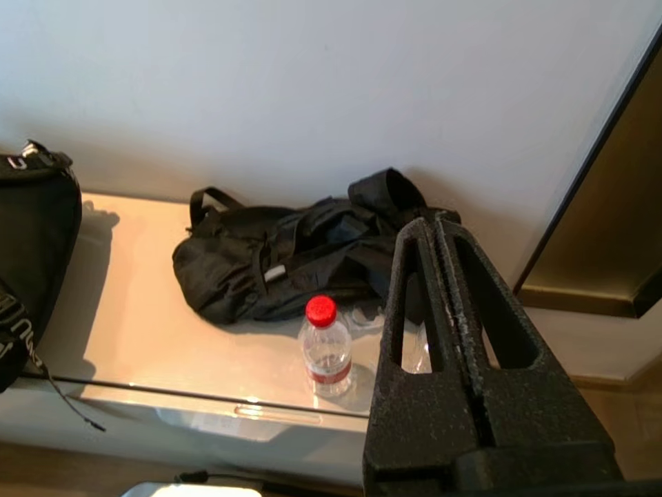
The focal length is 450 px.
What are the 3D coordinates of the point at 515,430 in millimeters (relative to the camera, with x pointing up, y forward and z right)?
(-29, 67, 29)

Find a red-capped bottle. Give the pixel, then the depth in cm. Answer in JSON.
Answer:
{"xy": [325, 345], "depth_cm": 54.0}

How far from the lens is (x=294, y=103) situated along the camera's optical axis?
693 millimetres

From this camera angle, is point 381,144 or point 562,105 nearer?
point 562,105

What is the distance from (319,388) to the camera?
647 millimetres

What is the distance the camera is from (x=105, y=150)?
85.2 centimetres

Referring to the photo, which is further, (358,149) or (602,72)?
(358,149)

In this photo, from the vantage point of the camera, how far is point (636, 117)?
24.33 inches

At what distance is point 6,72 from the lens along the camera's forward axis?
2.433 ft

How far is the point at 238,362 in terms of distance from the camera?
71.5cm

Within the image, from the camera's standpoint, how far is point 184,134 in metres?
0.79

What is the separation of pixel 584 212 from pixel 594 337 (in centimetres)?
66.3

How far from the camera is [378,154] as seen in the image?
750 millimetres

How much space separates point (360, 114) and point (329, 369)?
0.38 metres

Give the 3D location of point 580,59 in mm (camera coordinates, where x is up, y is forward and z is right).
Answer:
(250, 558, 330)

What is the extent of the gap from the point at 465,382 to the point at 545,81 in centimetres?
63.5

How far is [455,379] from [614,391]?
1969 mm

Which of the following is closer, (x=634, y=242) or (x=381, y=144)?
(x=381, y=144)
